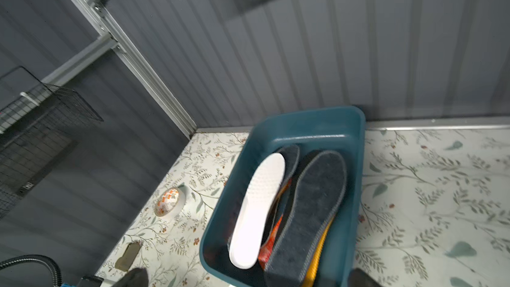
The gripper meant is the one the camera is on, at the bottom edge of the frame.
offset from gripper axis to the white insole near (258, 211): Right: 2 cm and down: 15 cm.
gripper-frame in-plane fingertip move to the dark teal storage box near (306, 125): Right: 13 cm and down: 5 cm.
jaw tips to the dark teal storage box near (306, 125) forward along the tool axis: 40 cm.
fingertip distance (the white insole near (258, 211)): 28 cm.
